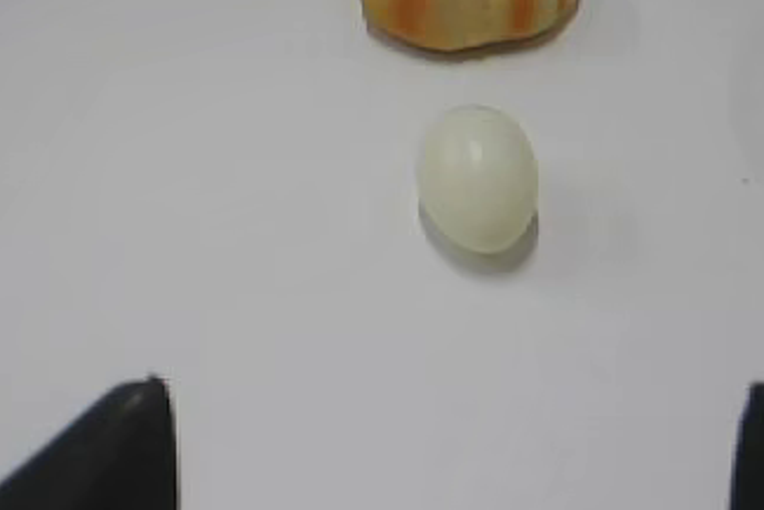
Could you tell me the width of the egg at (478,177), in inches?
1.8 inches
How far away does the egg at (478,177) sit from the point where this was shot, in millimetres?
430 millimetres
